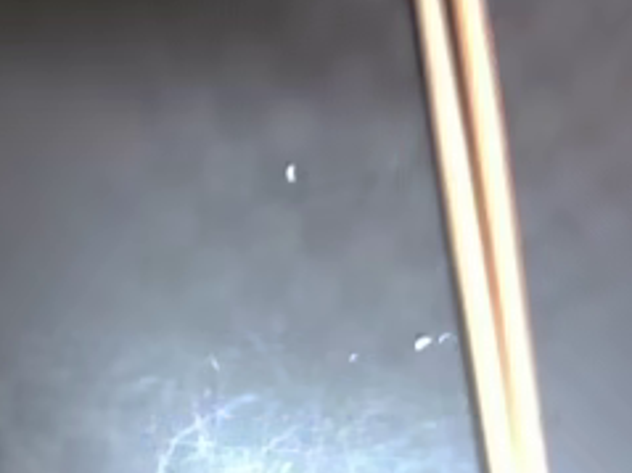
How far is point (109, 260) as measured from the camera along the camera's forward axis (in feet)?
0.662

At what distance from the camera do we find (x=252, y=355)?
0.213m

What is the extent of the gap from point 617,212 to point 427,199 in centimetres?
5.3

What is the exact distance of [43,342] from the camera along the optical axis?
0.660 feet

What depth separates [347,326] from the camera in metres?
0.217

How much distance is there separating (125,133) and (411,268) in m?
0.077

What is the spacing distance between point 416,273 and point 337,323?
0.024 meters

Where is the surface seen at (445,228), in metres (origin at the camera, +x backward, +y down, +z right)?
(-0.218, -0.002, 0.033)

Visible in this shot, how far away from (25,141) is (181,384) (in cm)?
6.8

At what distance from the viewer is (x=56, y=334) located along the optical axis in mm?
202

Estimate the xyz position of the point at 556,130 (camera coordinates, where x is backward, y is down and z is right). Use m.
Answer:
(-0.221, -0.027, 0.061)

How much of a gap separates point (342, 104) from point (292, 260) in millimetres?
39

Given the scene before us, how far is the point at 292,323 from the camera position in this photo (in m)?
0.213

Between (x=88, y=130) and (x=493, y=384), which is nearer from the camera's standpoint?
(x=88, y=130)

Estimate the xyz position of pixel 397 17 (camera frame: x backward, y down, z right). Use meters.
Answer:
(-0.208, -0.052, 0.019)

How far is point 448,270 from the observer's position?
220mm

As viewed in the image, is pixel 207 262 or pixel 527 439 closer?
pixel 207 262

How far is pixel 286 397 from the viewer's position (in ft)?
0.709

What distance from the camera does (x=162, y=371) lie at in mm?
208

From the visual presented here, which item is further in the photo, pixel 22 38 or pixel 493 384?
pixel 493 384

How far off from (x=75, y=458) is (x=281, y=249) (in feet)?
0.236
